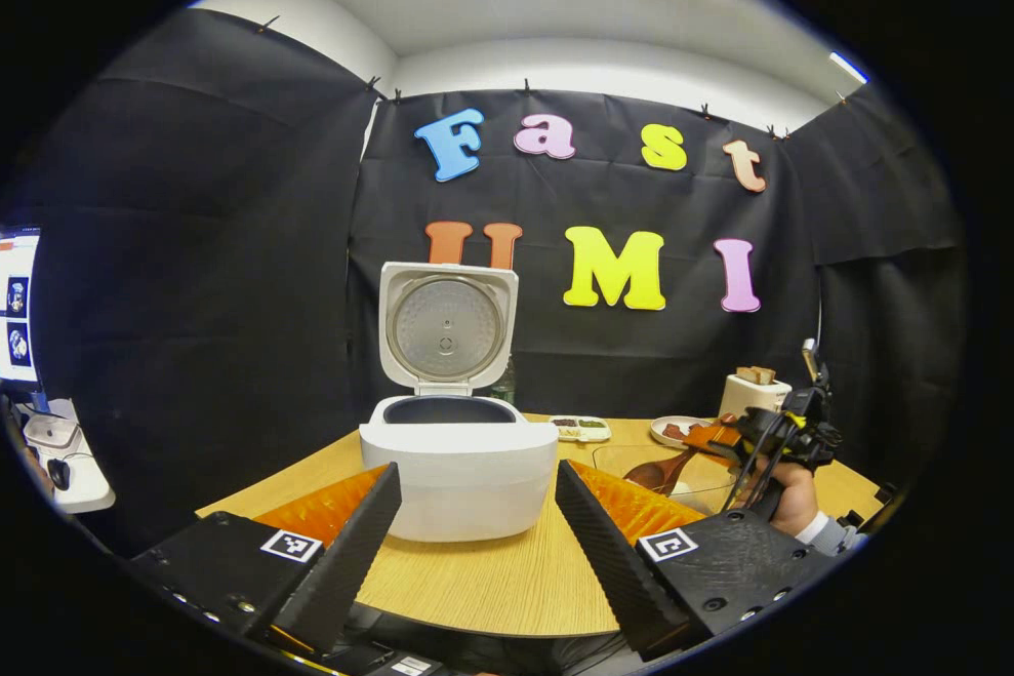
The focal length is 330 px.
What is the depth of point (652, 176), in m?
1.022
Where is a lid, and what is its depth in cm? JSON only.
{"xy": [447, 303], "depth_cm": 52.1}
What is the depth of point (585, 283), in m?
1.050
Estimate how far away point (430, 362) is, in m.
0.534
